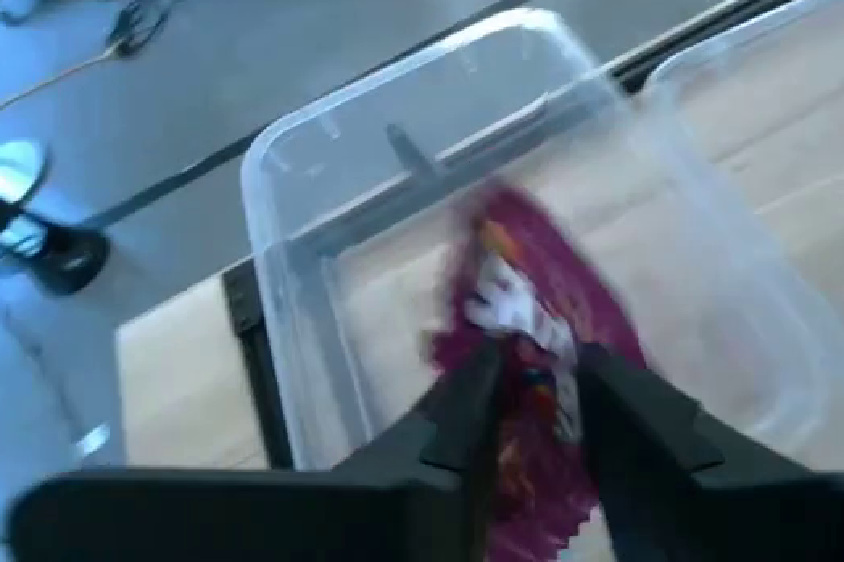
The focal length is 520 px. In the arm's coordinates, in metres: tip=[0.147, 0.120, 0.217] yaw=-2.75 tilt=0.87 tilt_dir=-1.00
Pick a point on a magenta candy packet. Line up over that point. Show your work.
Magenta candy packet: pixel (529, 330)
Going straight down, the gripper lands at: (548, 367)
Gap right in the image ≈ -0.003 m
Gap up in the image ≈ 0.004 m
Image right, in the arm's axes = (cos(yaw), sin(yaw)) = (cos(-2.75), sin(-2.75)) = (-0.924, -0.382)
Image up, in the arm's axes = (-sin(yaw), cos(yaw)) = (0.382, -0.924)
Move = gap right × image right + gap up × image up = -0.003 × (-0.924, -0.382) + 0.004 × (0.382, -0.924) = (0.004, -0.003) m
Target = tip + move = (0.147, 0.120) + (0.004, -0.003) = (0.151, 0.117) m
Distance to move = √(0.004² + (-0.003)²) = 0.005 m
Lined up to begin with (within 0.02 m)? 0.005 < 0.02, so yes
